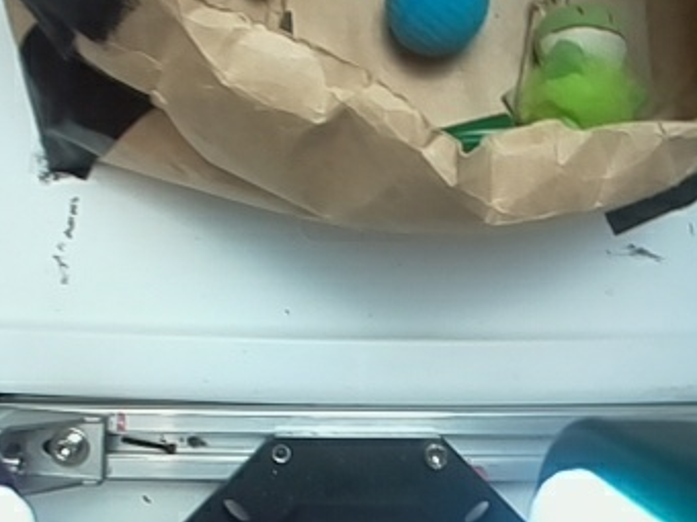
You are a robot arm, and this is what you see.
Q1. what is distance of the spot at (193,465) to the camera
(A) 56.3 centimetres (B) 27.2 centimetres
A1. B

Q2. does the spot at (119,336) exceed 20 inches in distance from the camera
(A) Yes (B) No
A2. B

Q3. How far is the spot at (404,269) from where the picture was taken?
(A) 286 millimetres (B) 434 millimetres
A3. A

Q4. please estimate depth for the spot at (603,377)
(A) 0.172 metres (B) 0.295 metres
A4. B

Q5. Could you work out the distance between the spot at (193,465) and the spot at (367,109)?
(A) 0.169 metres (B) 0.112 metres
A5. A

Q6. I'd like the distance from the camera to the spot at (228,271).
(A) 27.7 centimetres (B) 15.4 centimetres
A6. A

